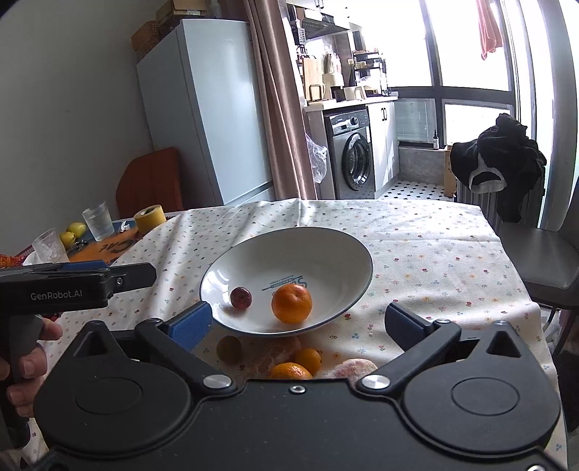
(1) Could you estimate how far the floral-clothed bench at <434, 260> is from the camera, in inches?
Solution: 13.3in.
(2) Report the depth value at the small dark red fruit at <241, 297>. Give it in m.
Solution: 0.306m.
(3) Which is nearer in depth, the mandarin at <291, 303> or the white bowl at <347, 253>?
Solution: The mandarin.
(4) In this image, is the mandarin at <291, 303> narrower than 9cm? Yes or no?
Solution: Yes.
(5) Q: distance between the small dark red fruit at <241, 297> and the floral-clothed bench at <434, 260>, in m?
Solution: 0.260m.
